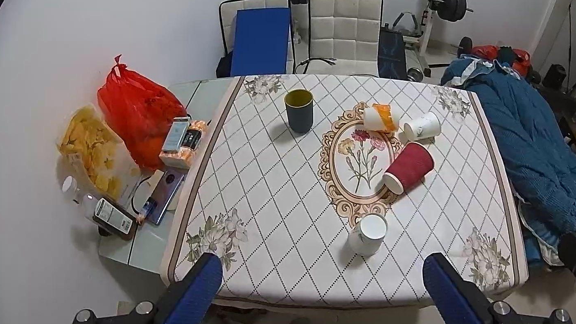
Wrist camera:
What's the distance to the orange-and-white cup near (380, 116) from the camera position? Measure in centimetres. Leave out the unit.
63.2
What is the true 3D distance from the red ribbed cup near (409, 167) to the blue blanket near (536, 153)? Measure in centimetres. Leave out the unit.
117.3
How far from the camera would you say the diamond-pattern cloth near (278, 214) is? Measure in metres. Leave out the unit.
0.565
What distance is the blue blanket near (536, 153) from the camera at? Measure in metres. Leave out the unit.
1.052
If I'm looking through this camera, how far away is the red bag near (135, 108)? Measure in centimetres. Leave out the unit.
53.1
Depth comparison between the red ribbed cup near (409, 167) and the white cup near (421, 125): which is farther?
white cup
